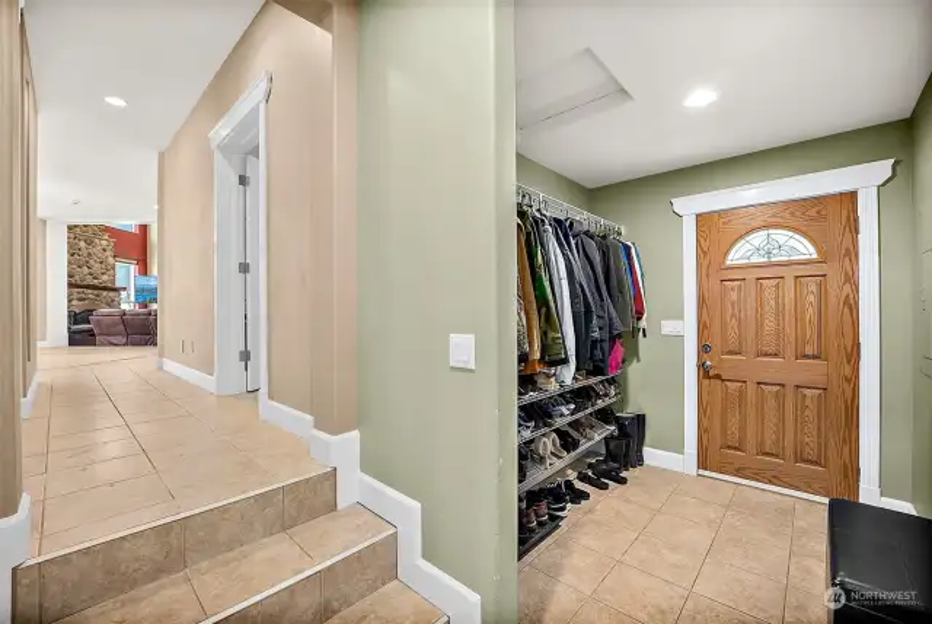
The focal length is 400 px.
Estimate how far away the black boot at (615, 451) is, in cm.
314.1
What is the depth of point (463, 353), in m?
1.31
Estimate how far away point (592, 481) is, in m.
2.94
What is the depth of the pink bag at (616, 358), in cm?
280.9
